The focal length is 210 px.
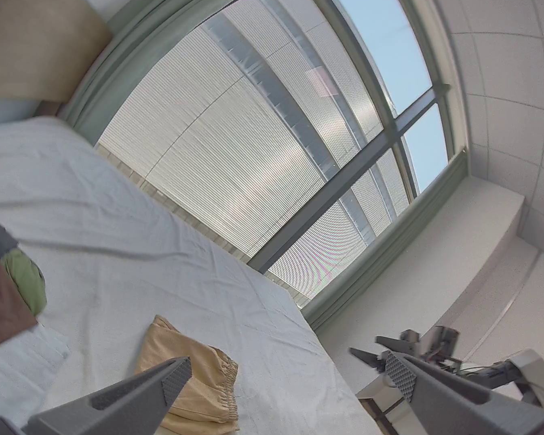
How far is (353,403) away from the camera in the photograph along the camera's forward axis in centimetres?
76.7

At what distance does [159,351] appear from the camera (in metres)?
0.336

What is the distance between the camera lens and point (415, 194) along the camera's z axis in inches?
79.23

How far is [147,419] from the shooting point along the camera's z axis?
4.6 cm

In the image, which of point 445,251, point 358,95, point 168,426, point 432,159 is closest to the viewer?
point 168,426

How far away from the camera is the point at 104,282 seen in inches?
16.04

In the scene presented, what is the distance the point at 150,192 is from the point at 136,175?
0.127 metres

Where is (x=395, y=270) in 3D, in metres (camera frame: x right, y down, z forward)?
(1.312, 0.534, 1.961)

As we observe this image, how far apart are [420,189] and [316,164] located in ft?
4.695

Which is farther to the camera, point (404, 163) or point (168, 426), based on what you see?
point (404, 163)

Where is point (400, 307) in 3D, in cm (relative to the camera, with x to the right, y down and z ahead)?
(126.8, 84.4, 170.6)

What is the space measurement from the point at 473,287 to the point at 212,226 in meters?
2.590

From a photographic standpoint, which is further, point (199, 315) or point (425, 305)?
point (425, 305)

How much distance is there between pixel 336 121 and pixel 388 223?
1.178 meters

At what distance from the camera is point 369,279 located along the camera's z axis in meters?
1.980

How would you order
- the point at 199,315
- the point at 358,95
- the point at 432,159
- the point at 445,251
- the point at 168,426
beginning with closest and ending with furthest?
the point at 168,426
the point at 199,315
the point at 358,95
the point at 445,251
the point at 432,159

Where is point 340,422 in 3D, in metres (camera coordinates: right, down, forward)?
(0.265, 0.792, 0.549)

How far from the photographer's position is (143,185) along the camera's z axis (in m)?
1.128

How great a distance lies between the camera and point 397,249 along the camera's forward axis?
6.536ft

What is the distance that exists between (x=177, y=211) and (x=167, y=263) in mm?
639

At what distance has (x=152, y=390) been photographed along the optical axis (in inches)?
2.12

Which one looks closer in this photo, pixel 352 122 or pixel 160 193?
pixel 160 193

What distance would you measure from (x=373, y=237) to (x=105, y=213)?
2.084 m
